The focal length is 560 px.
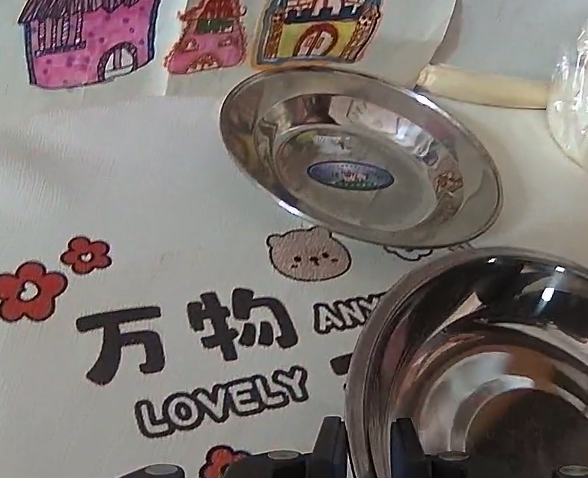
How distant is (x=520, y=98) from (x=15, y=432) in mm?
418

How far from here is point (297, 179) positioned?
0.981 ft

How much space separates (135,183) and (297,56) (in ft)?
0.49

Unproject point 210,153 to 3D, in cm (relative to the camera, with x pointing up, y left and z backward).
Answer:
(4.6, 4.5, -29.8)

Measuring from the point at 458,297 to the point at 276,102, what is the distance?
0.567 ft

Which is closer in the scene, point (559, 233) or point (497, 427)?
point (497, 427)

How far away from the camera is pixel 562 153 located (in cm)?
40.7

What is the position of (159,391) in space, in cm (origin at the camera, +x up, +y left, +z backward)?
(-5.3, 4.9, -19.3)

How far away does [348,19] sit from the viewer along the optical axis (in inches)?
13.64

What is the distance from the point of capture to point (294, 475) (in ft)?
0.33

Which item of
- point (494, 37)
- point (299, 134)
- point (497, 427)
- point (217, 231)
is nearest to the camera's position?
point (497, 427)

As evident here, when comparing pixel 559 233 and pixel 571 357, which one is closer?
pixel 571 357

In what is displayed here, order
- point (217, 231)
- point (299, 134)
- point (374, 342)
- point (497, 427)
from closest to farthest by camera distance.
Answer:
point (374, 342)
point (497, 427)
point (217, 231)
point (299, 134)

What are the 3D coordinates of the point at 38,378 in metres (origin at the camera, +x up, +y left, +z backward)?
(-0.047, 0.094, -0.184)

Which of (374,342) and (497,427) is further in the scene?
(497,427)

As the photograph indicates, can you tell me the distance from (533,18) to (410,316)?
0.35 m

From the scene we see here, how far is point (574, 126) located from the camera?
38.7 cm

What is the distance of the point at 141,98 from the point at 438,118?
0.606 ft

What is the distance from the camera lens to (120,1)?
27.8cm

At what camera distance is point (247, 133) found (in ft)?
0.96

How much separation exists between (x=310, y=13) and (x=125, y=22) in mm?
114

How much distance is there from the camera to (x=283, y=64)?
35.5cm

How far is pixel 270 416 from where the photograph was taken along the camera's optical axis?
0.642 ft
